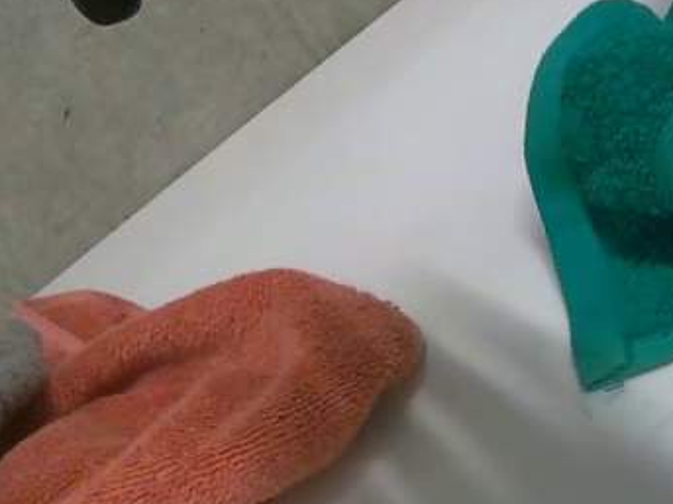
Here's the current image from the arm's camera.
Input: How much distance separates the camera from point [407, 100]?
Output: Around 49.3 cm.
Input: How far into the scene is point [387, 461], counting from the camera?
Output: About 26.1 cm.
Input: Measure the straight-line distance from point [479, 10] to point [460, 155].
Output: I'd say 20.7 cm.
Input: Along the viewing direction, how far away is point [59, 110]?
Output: Its depth is about 64.1 cm.
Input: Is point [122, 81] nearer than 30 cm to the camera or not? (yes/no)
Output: No.
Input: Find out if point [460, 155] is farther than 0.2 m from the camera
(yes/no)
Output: Yes.
